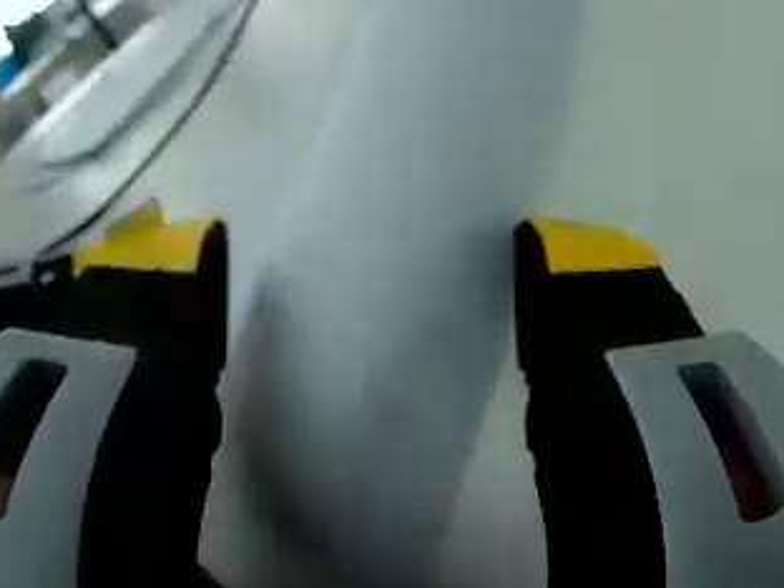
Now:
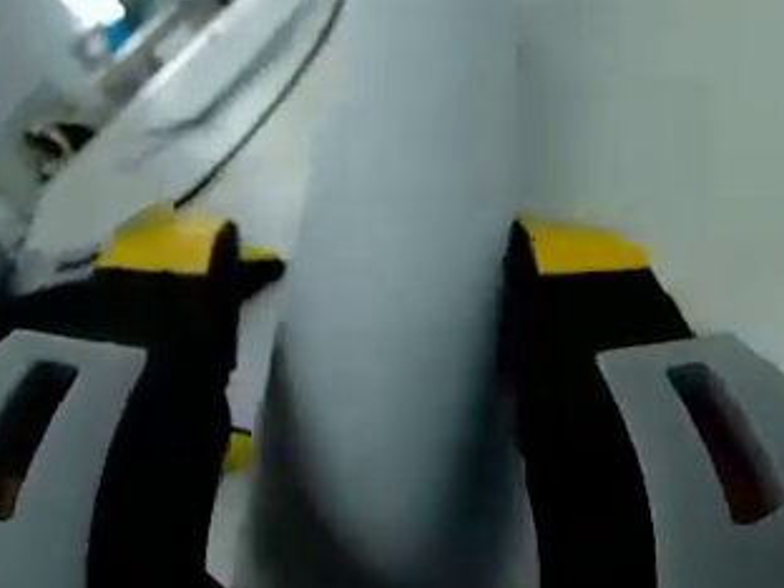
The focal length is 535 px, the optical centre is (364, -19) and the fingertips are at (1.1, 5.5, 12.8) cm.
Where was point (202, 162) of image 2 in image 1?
[96, 194]
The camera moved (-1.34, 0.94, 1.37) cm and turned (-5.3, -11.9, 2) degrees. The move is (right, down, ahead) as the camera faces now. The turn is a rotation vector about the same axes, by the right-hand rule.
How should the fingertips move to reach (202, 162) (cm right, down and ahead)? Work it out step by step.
Match in image 1: (96, 194)
Lens distortion: too large to triangulate
Depth ≈ 35.3 cm
Right of the camera ≈ -11.6 cm
Down from the camera ≈ 12.9 cm
From the fingertips = (right, down, depth) - fingertips = (-11.6, 12.9, 35.3) - (1.1, 5.5, 12.8) = (-12.7, 7.4, 22.5) cm
If I closed now, would that point be between the fingertips? no
